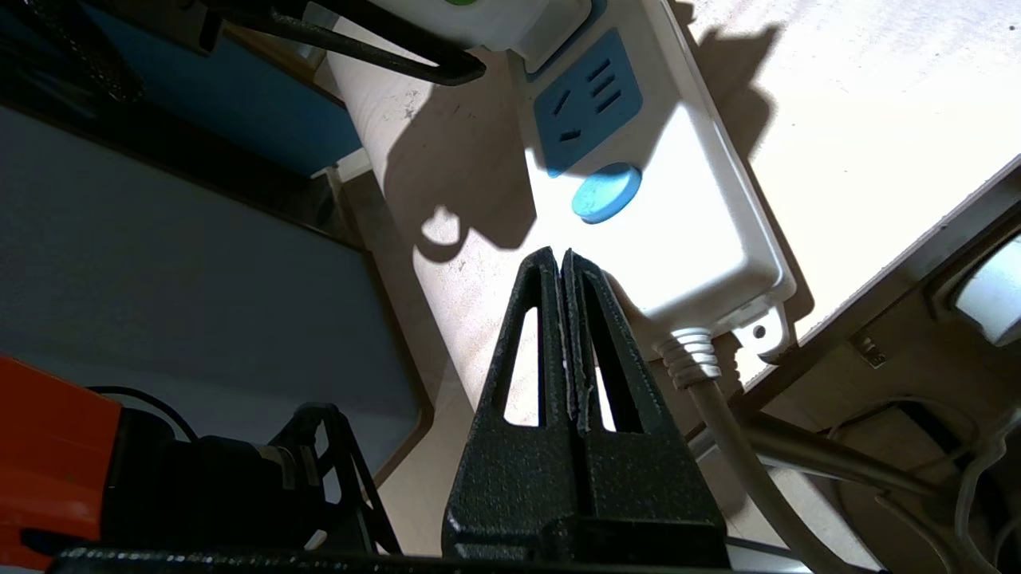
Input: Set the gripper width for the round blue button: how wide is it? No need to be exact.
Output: Around 2 cm.
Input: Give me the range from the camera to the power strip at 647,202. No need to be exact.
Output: Around 13 cm.
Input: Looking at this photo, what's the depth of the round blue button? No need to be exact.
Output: Around 13 cm.
